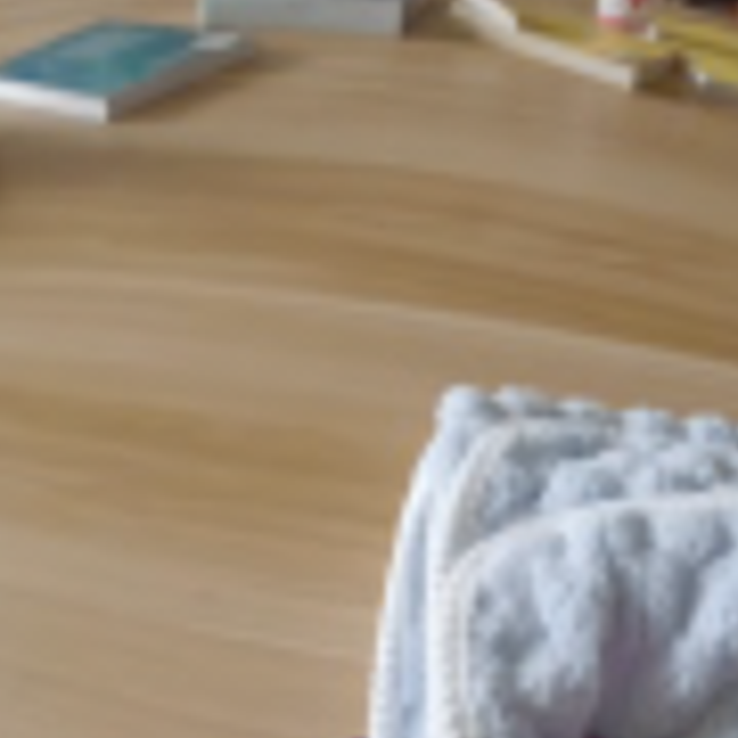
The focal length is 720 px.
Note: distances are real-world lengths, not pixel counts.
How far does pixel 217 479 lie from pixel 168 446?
0.027 m

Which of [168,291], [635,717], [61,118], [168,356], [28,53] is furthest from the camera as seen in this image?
[28,53]

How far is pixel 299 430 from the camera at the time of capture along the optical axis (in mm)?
276

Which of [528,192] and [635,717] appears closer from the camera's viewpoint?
[635,717]

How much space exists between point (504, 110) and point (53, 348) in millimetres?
376

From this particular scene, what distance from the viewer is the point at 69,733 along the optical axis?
0.601 ft

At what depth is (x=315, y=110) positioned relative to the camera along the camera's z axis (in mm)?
510

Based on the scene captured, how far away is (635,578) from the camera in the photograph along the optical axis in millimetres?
164

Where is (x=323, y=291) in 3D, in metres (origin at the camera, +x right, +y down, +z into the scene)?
(-0.022, -0.038, 0.341)

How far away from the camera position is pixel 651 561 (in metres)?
0.167

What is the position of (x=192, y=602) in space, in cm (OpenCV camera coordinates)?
(-5.9, 7.4, 22.0)

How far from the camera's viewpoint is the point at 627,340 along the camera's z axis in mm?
323

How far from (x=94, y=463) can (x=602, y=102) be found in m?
0.500

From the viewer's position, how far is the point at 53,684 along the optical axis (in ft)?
0.640

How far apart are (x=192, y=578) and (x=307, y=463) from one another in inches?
2.43

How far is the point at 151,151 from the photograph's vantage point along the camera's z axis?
46.0 cm

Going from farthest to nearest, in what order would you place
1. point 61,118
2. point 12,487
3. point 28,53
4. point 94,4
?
point 94,4
point 28,53
point 61,118
point 12,487

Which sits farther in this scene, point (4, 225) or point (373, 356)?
point (4, 225)

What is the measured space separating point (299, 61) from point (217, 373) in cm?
40.7

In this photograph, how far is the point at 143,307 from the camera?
0.333 meters

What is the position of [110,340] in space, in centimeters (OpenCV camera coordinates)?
(-11.9, -1.6, 31.6)

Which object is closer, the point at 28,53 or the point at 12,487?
the point at 12,487

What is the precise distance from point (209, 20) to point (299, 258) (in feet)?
1.535
